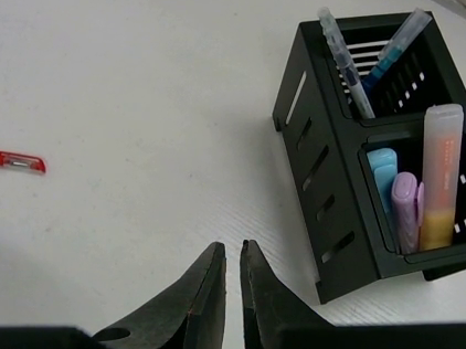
| nearer to end effector the red pen at (x=0, y=158) vs the blue pen at (x=417, y=20) | The blue pen. |
